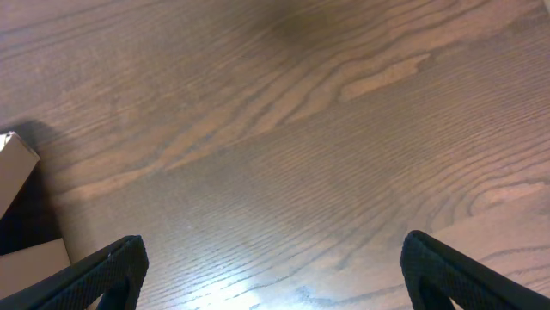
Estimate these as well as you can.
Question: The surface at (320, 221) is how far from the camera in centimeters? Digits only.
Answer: 32.3

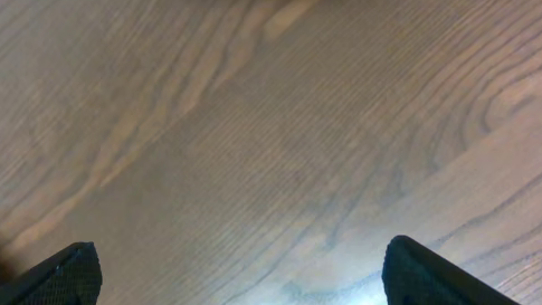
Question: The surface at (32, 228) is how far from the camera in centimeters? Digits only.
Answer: 37.2

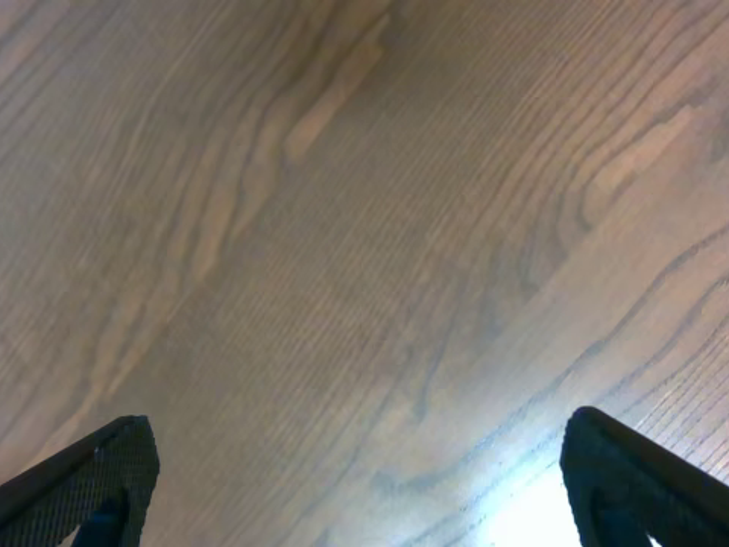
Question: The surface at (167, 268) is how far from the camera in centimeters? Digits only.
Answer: 36.0

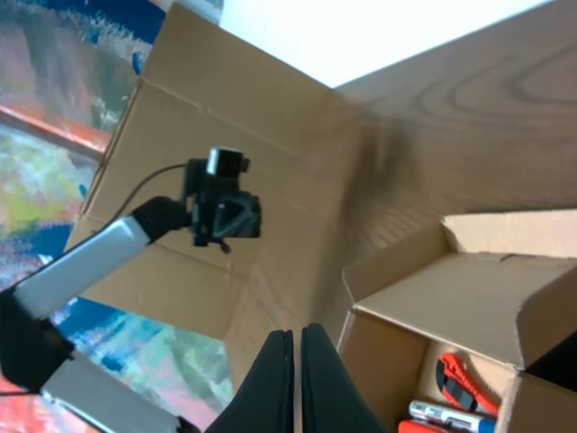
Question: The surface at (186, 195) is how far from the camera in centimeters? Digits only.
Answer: 60.5

